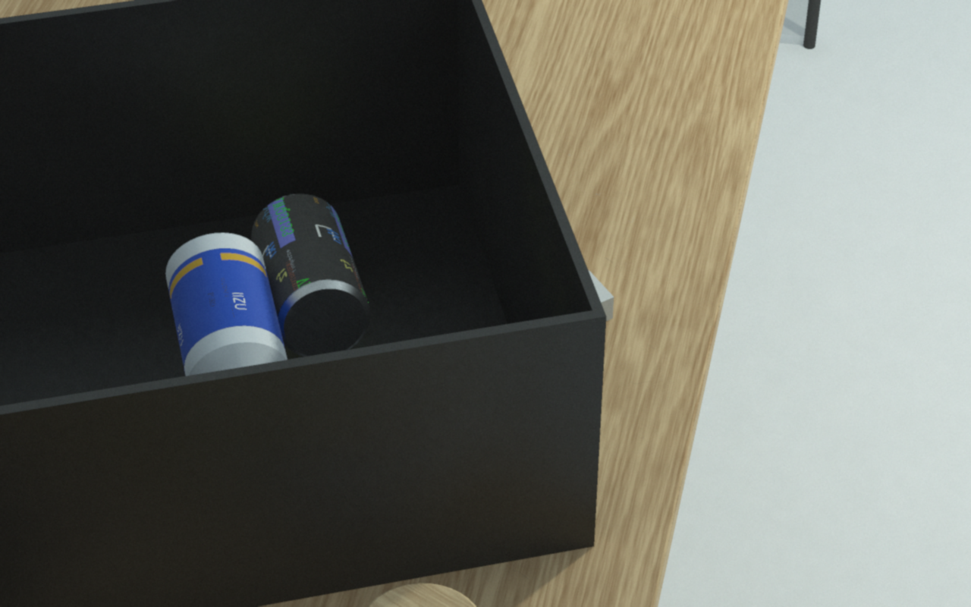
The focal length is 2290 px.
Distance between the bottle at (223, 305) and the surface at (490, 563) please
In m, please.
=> 0.25 meters
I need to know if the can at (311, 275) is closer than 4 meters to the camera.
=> Yes
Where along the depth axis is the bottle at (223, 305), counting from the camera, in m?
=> 1.54 meters
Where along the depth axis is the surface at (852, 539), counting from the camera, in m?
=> 2.60 meters
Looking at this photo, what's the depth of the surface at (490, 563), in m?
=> 1.57 meters
